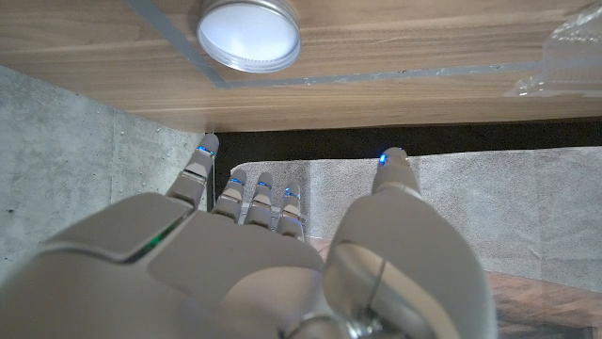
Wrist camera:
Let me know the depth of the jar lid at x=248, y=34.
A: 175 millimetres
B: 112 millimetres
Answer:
A
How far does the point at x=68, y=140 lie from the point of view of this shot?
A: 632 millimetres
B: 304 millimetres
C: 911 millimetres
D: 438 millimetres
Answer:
B
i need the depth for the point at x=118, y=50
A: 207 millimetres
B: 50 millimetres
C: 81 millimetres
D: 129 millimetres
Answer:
A
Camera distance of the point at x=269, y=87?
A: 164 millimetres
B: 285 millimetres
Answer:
B
